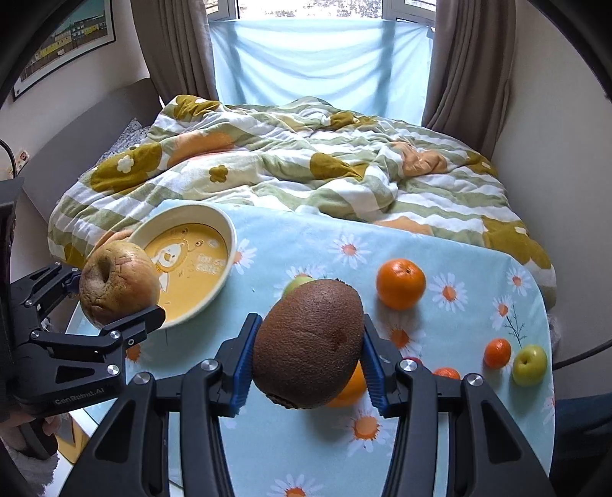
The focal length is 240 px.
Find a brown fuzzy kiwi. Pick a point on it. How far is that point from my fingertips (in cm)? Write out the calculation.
Where the fingertips would meet: at (308, 326), depth ≈ 12.9 cm
Brown fuzzy kiwi: at (309, 342), depth ≈ 8.9 cm
Forward = object depth - fingertip depth = 8.9 - 12.9 = -4.0 cm
Right of the fingertips ≈ 0.0 cm
Down from the fingertips ≈ -0.4 cm
Distance = sqrt(forward^2 + right^2 + down^2) = sqrt((-4.0)^2 + 0.0^2 + (-0.4)^2) = 4.0 cm
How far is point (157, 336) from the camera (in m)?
0.238
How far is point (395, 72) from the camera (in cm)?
94.6
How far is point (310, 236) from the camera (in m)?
0.321
